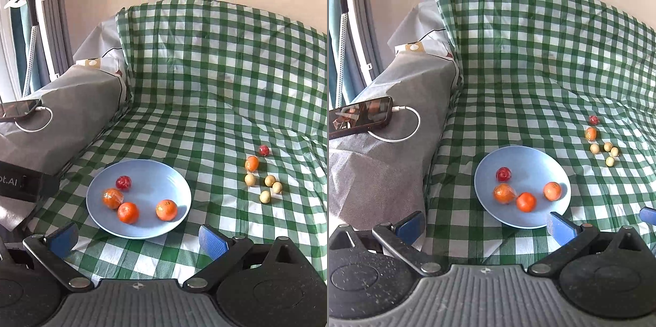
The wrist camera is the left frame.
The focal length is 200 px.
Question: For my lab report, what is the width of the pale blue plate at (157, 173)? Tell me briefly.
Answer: I'd estimate 7.6 inches.

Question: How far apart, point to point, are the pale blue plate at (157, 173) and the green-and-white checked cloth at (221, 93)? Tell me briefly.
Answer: Straight line: 15.9 inches.

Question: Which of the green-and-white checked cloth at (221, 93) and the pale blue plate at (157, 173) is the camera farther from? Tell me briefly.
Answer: The green-and-white checked cloth is further away.

